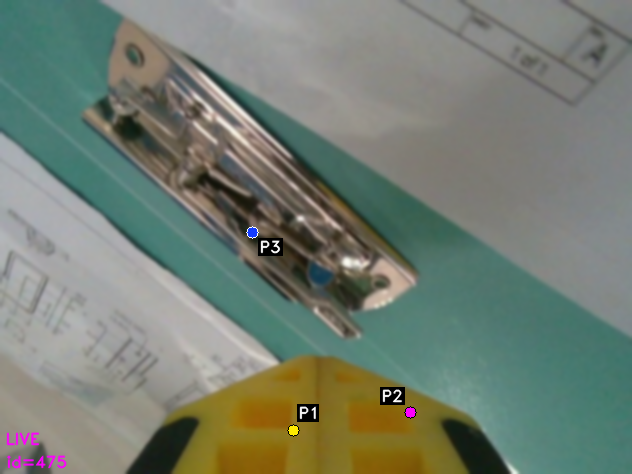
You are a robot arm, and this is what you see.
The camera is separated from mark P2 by 6.6 cm.
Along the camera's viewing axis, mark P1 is 6.1 cm out.
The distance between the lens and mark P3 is 11.7 cm.
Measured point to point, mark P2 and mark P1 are 2.0 cm apart.
